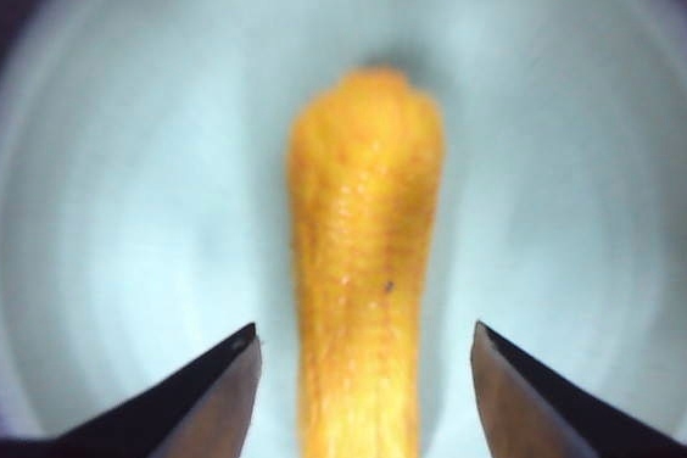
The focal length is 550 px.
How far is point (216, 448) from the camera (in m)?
0.10
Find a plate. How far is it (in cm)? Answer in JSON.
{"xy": [113, 210], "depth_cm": 16.1}
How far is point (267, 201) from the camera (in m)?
0.17
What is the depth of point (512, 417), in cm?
10.6
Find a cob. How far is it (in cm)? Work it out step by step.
Pixel: (364, 306)
Opposite edges: (296, 296), (422, 296)
Size in the image = 422 − 296 = 126 px
Real size ≈ 3.3 cm
Distance from the camera = focal length × real size / size in the image = 550 × 3.3 / 126 = 14.4 cm
